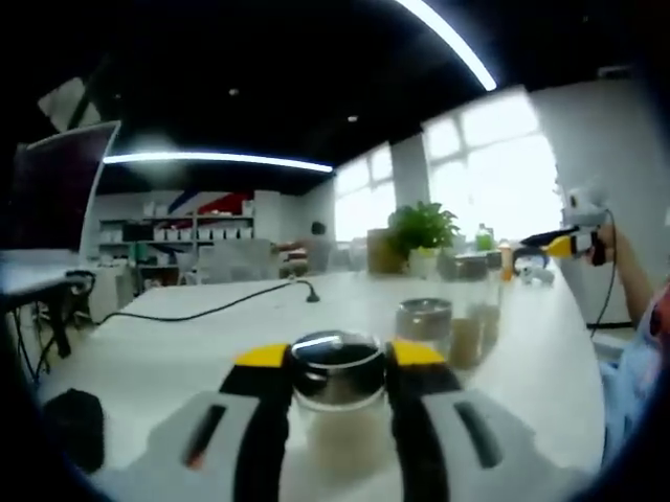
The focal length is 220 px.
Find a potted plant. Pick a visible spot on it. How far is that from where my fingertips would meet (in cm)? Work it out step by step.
Where the fingertips would meet: at (337, 332), depth ≈ 12.4 cm
Potted plant: at (424, 229), depth ≈ 96.8 cm
Forward = object depth - fingertip depth = 96.8 - 12.4 = 84.4 cm
Right of the fingertips ≈ 39.1 cm
Down from the fingertips ≈ -13.8 cm
Total distance = √(forward² + right² + down²) = √(84.4² + 39.1² + (-13.8)²) = 94.0 cm
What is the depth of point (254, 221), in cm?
489.9
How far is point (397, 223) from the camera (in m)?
1.071
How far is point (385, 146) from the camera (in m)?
3.357
